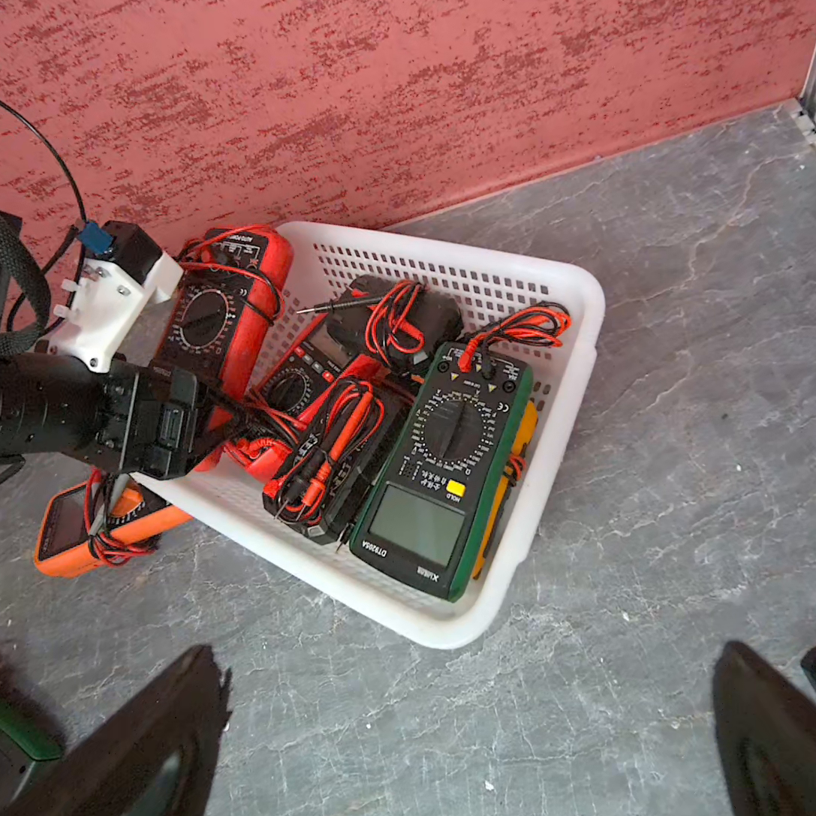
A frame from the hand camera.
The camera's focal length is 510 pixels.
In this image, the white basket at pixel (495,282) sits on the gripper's right.
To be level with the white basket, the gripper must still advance 35 centimeters.
